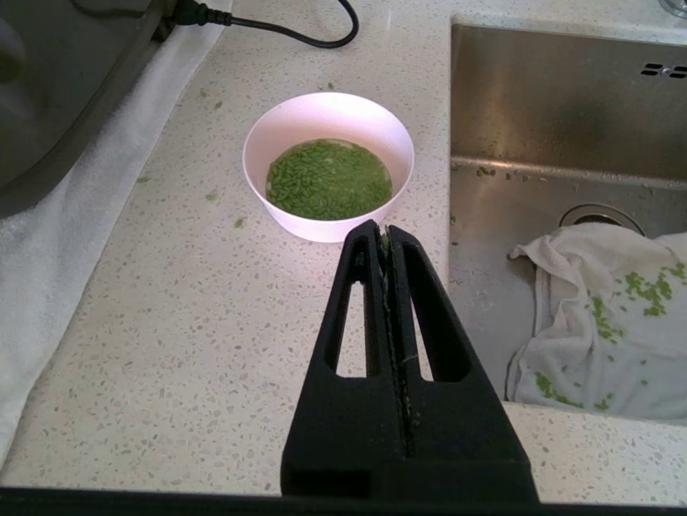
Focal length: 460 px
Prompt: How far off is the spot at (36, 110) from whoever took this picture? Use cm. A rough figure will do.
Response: around 24 cm

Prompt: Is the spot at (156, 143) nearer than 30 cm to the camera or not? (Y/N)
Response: N

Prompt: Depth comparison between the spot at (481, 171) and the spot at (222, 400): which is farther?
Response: the spot at (481, 171)

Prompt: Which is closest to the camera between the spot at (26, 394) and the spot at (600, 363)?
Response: the spot at (26, 394)

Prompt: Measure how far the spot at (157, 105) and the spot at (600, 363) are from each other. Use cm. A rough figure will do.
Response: around 47 cm

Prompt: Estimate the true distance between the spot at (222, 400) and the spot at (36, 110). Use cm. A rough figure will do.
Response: around 19 cm

